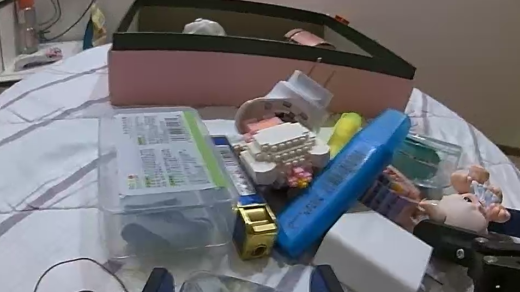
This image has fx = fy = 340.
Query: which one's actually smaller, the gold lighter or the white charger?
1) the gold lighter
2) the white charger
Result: 1)
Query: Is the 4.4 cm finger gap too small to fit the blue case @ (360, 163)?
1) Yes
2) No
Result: 2)
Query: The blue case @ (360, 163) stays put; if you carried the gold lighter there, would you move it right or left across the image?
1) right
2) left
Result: 1)
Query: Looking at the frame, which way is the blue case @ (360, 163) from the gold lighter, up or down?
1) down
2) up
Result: 2)
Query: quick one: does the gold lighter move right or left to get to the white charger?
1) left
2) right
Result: 2)
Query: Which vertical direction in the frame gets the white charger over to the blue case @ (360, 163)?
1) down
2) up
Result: 2)
